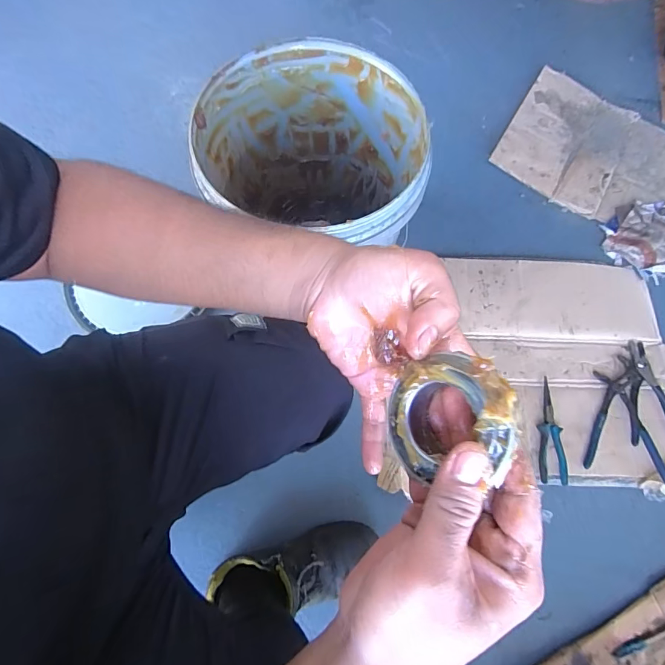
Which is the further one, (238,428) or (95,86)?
(95,86)

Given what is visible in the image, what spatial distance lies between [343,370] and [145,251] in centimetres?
16.1

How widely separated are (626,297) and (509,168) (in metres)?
0.40

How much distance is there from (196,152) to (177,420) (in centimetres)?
33.5

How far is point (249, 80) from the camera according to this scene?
1.941ft

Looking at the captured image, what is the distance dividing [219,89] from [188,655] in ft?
2.08

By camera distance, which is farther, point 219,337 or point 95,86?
point 95,86

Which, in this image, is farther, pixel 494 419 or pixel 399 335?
pixel 399 335

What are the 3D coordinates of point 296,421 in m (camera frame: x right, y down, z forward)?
(-0.045, 0.114, 0.513)

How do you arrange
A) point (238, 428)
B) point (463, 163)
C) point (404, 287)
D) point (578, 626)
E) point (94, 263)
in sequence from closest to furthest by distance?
point (404, 287), point (94, 263), point (238, 428), point (578, 626), point (463, 163)

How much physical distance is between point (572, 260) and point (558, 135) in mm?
358

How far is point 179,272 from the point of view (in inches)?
11.36

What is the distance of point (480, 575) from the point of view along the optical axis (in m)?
0.18

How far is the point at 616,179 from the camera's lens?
0.98 m

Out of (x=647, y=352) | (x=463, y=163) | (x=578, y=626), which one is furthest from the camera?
(x=463, y=163)

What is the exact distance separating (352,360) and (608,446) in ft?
2.42

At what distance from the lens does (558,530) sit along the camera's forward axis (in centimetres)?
74.1

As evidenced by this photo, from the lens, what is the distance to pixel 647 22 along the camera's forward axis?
118.7 cm

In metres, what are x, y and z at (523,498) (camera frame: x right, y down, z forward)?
(0.093, 0.081, 0.191)

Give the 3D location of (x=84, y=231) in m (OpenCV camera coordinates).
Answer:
(-0.170, -0.069, 0.286)

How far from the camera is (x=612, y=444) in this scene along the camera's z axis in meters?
0.76

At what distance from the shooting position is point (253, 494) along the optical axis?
0.75m

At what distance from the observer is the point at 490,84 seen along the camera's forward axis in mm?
1103
